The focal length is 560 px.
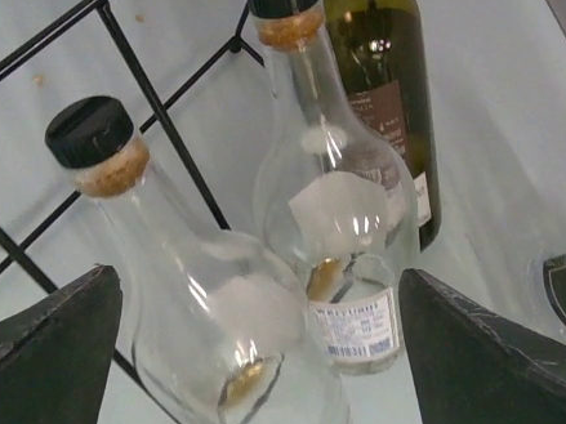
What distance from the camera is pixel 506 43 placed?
1.929 ft

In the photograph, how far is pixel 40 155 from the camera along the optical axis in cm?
38.7

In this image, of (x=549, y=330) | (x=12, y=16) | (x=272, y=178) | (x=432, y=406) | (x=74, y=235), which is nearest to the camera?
(x=432, y=406)

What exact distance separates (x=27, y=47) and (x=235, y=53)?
29.1cm

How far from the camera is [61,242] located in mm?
374

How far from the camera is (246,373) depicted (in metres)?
0.260

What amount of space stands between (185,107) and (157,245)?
24.0 centimetres

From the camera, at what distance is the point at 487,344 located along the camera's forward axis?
0.304ft

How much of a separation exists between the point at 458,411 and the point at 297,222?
182 millimetres

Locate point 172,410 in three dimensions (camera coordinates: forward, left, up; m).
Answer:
(0.267, 0.054, -0.097)

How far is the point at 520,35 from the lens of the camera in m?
0.599

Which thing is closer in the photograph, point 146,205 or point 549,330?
point 146,205

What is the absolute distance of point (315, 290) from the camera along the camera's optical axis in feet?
0.985

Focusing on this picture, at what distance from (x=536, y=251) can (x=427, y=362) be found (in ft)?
1.440

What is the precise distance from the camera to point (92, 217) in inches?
15.21

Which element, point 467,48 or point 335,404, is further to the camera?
point 467,48

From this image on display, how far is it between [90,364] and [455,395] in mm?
78

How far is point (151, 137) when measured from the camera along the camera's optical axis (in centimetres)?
42.0

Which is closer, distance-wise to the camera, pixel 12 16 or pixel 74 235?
pixel 74 235

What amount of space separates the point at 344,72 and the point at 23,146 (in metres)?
0.233

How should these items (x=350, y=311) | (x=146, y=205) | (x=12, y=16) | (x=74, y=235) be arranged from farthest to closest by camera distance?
(x=12, y=16) → (x=74, y=235) → (x=350, y=311) → (x=146, y=205)

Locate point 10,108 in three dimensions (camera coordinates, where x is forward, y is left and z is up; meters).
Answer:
(0.390, 0.196, 0.074)

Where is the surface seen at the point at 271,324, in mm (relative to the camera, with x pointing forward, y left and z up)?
(264, 6, -53)
